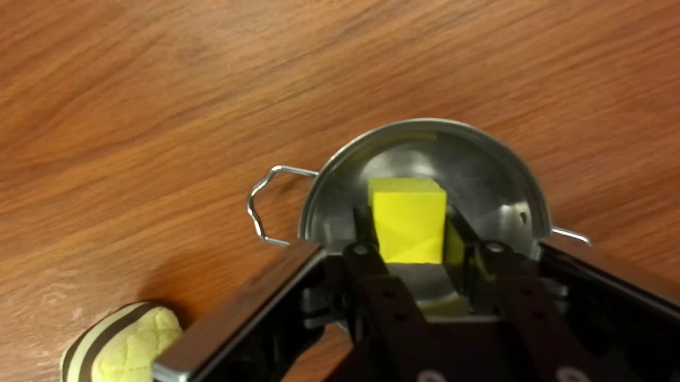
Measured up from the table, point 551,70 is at 0.0 cm.
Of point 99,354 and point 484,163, point 99,354 is higher.
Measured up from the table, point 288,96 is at 0.0 cm.
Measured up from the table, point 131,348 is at 4.3 cm.
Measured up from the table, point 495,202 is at 1.6 cm.
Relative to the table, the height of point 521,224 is 2.5 cm.
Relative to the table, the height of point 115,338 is 4.1 cm.
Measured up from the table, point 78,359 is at 4.9 cm.
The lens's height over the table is 19.0 cm.
